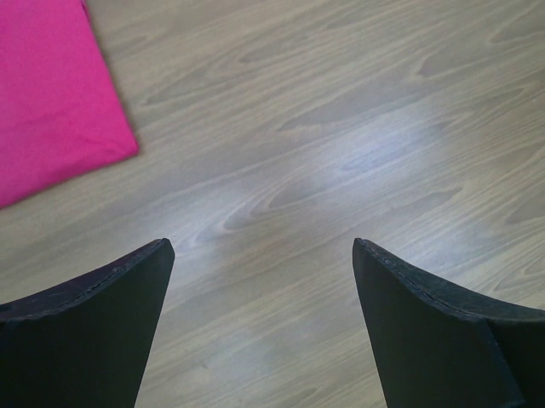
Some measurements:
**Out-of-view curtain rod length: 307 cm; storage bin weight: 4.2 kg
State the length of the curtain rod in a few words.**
307 cm

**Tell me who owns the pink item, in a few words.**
Can't tell from the photo

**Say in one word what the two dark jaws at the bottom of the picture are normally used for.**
Gripping

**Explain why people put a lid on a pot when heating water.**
A lid traps heat and steam, so the water boils faster.

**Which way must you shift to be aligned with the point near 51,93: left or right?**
left

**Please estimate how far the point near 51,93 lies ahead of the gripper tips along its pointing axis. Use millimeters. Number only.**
236

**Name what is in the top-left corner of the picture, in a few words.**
A bright pink piece of fabric

